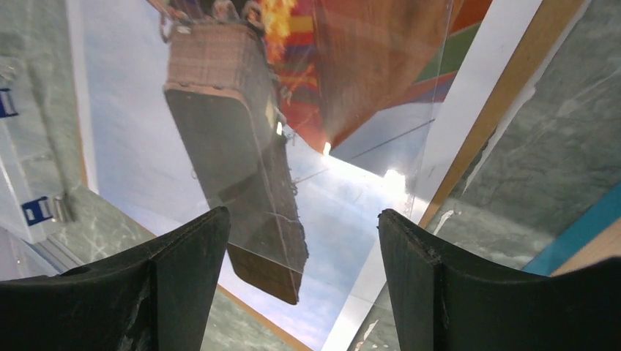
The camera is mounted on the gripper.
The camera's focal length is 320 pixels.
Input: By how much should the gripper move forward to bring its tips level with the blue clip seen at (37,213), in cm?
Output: 10.6
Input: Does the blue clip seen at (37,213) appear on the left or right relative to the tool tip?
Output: left
